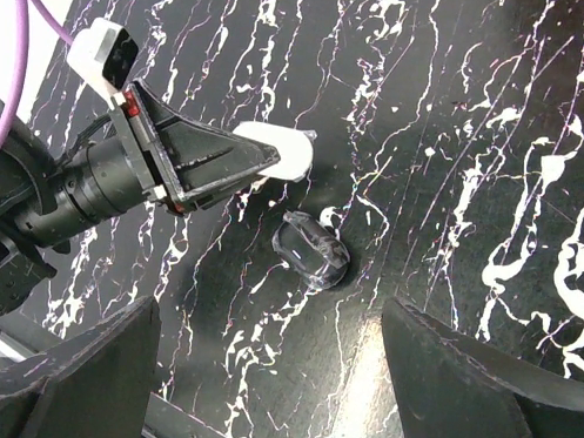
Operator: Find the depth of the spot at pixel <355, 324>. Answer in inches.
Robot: 13.1 in
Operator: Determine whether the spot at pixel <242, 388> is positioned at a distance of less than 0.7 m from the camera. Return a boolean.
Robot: True
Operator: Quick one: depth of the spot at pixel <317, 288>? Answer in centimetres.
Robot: 35.1 cm
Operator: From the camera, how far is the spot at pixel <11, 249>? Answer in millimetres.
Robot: 329 mm
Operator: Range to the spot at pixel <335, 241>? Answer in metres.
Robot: 0.343 m
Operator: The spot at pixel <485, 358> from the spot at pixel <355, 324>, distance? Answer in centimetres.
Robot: 24.7 cm
